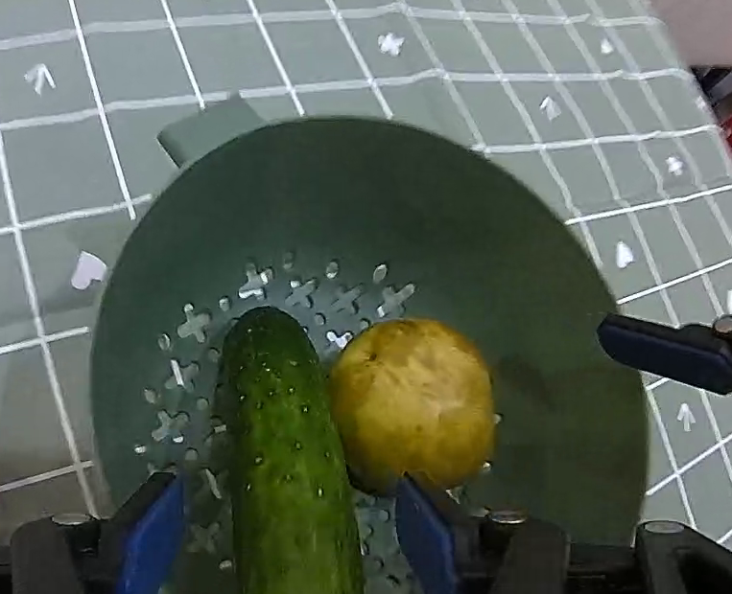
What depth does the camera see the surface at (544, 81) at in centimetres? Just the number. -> 42.3
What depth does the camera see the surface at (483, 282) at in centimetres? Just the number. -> 29.4
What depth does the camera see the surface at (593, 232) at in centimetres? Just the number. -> 38.8
